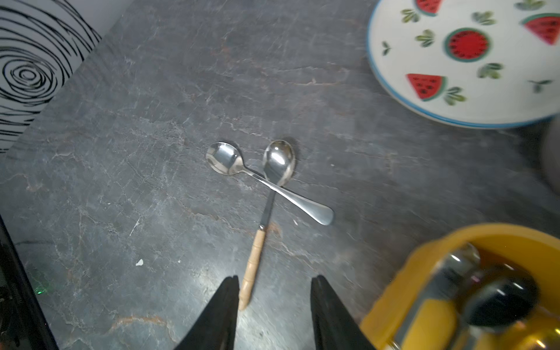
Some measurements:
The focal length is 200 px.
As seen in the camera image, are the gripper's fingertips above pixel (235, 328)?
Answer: yes
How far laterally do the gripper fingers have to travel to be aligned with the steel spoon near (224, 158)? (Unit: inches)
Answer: left 2.5
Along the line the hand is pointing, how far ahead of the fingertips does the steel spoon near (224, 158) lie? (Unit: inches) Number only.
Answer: 6.4
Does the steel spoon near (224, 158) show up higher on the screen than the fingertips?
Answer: yes
